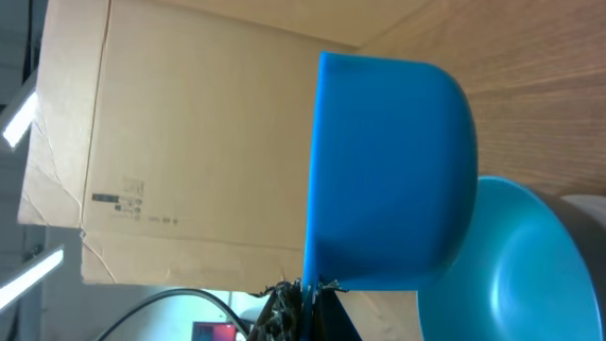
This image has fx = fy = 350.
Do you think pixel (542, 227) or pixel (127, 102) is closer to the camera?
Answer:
pixel (542, 227)
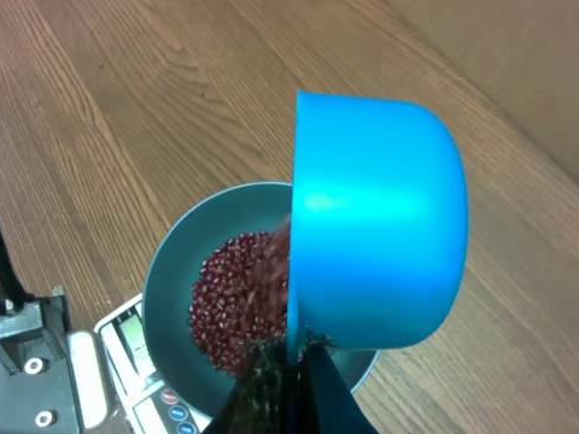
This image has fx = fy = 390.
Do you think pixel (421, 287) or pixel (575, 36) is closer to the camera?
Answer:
pixel (421, 287)
